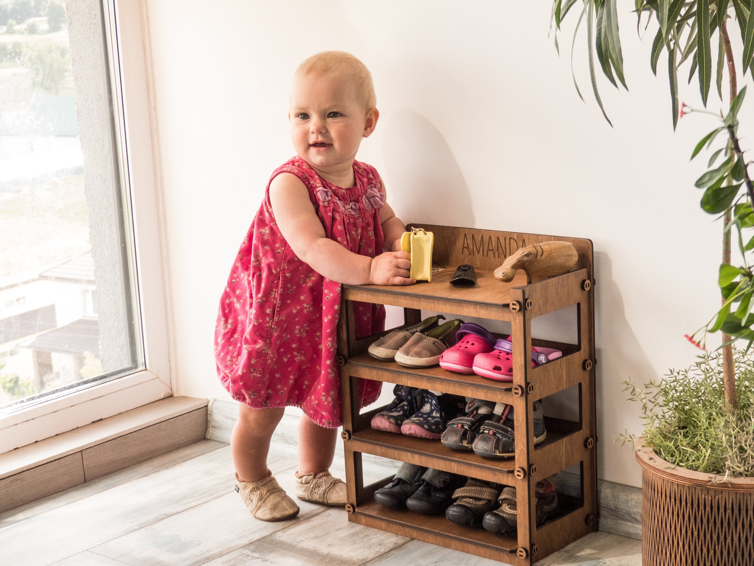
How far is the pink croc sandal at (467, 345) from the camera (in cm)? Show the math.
Edges: (482, 326), (452, 371)
Real size across the view ≈ 10.3 cm
Apparent size = √((482 − 452)² + (371 − 326)²) = 54 px
Focal length ≈ 830 px
Depth = focal length × real size / apparent size = 830 × 10.3 / 54 = 158.3 cm
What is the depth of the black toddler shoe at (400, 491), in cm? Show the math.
Edges: (374, 499), (421, 483)
Real size across the view ≈ 10.4 cm
Apparent size = √((421 − 374)² + (499 − 483)²) = 50 px
Depth = focal length × real size / apparent size = 830 × 10.4 / 50 = 172.6 cm
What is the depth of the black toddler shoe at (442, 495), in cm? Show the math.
Edges: (407, 506), (467, 478)
Real size across the view ≈ 13.7 cm
Apparent size = √((467 − 407)² + (506 − 478)²) = 66 px
Depth = focal length × real size / apparent size = 830 × 13.7 / 66 = 172.3 cm
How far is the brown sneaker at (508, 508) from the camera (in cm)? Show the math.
Edges: (482, 525), (557, 493)
Real size across the view ≈ 15.6 cm
Apparent size = √((557 − 482)² + (525 − 493)²) = 82 px
Depth = focal length × real size / apparent size = 830 × 15.6 / 82 = 157.9 cm
